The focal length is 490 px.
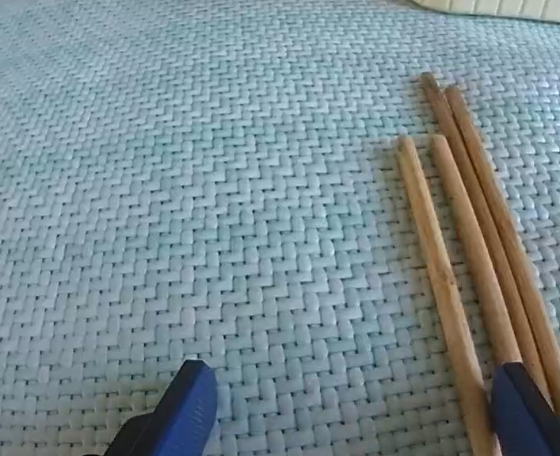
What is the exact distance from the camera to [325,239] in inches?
5.99

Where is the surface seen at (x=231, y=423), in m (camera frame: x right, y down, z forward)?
(-0.013, 0.050, 0.119)

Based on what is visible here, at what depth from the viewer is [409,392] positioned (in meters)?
0.12

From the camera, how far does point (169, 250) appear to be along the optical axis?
0.502 ft

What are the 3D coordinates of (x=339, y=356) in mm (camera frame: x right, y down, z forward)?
(16, 35, 128)

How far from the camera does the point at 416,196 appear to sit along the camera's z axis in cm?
15.8

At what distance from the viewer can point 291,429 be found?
0.12 meters

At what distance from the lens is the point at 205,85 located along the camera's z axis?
204mm

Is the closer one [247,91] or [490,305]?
[490,305]

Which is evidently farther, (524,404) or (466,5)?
(466,5)

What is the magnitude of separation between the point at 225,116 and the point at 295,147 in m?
0.03

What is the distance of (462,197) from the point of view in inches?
6.07

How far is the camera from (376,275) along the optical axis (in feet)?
0.47

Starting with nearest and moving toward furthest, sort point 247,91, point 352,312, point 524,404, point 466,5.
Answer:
1. point 524,404
2. point 352,312
3. point 247,91
4. point 466,5

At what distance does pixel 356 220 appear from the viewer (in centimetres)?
15.6

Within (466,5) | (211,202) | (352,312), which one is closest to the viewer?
(352,312)

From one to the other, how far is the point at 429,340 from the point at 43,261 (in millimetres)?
127

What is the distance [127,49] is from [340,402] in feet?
0.64

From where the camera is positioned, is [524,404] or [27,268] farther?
[27,268]

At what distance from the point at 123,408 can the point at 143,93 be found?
13.5 centimetres

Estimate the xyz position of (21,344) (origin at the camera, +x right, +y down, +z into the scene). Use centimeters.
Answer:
(-8.2, 3.5, 13.4)

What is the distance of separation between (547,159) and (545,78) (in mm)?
55

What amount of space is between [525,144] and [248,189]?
110 mm
